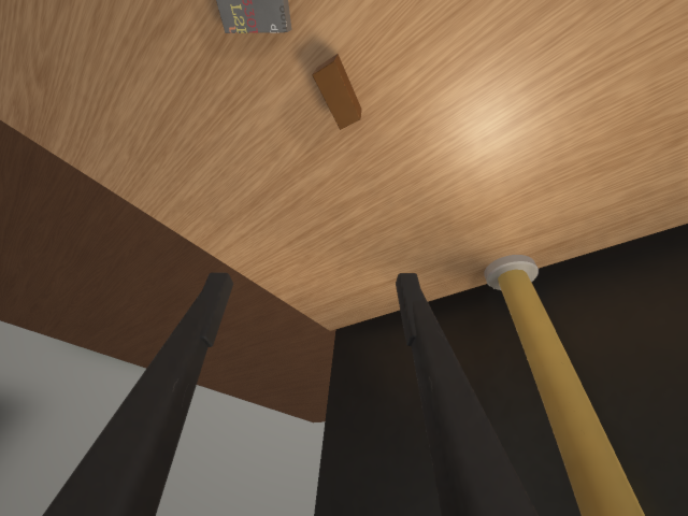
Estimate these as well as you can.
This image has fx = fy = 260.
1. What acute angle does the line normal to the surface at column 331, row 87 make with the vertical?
~0°
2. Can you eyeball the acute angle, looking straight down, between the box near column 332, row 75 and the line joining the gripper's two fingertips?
~61°
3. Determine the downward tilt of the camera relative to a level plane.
~42°
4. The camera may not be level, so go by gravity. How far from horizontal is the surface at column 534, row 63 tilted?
~0°
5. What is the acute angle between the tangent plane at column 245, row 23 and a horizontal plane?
~0°
